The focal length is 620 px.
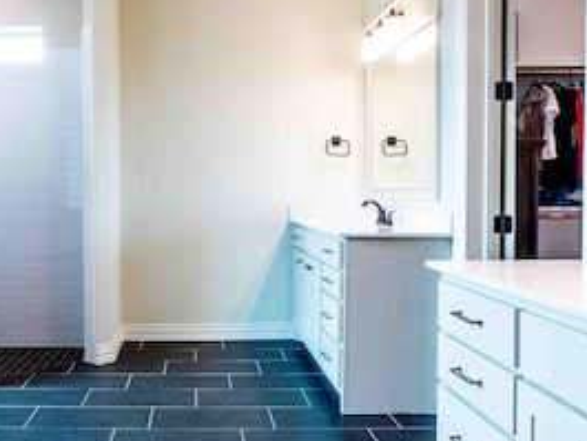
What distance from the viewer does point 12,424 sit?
274 centimetres

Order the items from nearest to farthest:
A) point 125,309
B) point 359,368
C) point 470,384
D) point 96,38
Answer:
point 470,384 → point 359,368 → point 96,38 → point 125,309

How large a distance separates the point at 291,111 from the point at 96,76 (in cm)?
139

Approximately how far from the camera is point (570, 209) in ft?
12.4

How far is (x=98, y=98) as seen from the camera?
3590mm

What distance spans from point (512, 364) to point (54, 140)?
11.2 feet

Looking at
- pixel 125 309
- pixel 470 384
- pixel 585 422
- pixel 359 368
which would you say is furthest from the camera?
pixel 125 309

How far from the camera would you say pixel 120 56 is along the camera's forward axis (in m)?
4.13

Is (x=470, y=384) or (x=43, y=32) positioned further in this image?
(x=43, y=32)

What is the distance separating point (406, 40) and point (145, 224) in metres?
2.06

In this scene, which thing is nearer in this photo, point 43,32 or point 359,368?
point 359,368

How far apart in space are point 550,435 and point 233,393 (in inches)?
83.5

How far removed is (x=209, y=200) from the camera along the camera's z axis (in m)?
4.29

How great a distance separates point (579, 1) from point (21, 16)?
3.51 metres

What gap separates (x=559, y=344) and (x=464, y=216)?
4.53 feet

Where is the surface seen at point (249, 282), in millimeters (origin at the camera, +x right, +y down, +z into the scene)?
(-337, 428, 4348)

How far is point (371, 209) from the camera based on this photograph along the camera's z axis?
13.8 ft

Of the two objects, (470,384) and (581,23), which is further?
(581,23)

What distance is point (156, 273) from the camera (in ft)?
14.0

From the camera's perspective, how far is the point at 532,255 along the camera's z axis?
3.76 meters

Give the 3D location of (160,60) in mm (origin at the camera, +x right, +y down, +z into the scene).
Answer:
(-935, -1101, 4176)

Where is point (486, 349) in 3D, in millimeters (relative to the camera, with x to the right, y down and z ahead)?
(454, 311, 1620)

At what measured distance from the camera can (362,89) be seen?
4.38 metres
